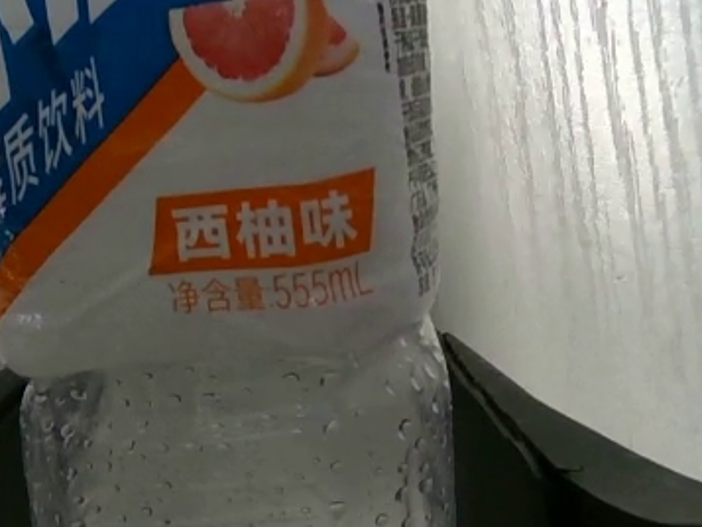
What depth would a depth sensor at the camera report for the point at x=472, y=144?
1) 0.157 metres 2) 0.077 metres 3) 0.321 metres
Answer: 1
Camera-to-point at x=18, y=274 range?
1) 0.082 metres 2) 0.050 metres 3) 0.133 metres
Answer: 1
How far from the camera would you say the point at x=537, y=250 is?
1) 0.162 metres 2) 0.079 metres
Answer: 1
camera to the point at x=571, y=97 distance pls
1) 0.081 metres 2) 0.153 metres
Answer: 2
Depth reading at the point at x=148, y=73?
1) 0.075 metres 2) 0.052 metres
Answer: 1
